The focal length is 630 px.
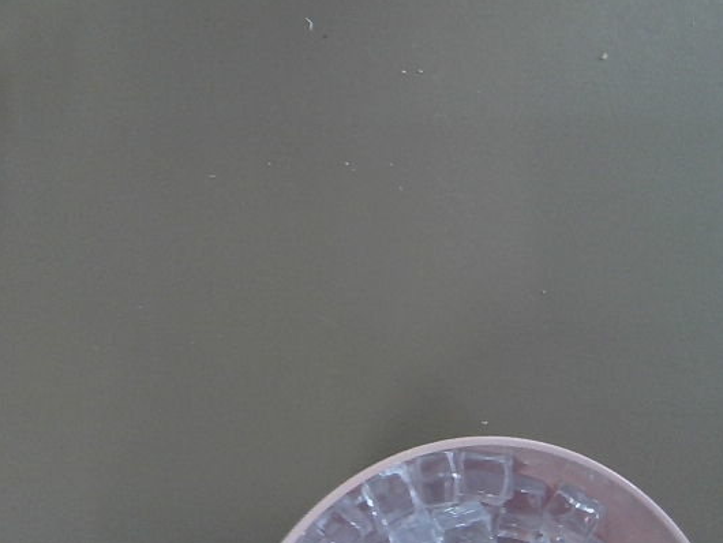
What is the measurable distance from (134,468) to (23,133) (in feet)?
0.61

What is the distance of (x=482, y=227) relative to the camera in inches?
14.01

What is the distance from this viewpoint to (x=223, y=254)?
0.34 m

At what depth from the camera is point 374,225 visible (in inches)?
13.81

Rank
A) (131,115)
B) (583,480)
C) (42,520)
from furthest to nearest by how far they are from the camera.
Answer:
(131,115), (42,520), (583,480)

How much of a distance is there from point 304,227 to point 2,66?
0.606 feet

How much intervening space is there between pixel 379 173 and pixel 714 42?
0.733ft

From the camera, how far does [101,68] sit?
352 millimetres

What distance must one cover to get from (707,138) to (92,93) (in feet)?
1.16

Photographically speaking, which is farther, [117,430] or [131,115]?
[131,115]

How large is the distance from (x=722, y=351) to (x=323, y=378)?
0.23 metres

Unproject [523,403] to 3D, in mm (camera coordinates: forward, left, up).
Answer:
(342, -88, -72)

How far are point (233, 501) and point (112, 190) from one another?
0.576ft

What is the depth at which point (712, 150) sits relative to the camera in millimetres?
375

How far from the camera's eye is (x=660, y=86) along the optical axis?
379 mm

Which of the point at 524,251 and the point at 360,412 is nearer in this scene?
the point at 360,412

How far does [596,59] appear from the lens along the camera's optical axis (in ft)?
1.24

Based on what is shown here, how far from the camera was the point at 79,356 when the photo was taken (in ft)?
1.07

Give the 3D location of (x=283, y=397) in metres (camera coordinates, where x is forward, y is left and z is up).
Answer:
(0.332, 0.041, -0.066)

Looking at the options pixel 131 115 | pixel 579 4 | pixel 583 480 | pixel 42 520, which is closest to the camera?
pixel 583 480

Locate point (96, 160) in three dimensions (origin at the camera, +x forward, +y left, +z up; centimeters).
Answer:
(34.4, 14.2, 5.9)

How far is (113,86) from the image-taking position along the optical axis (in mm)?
351
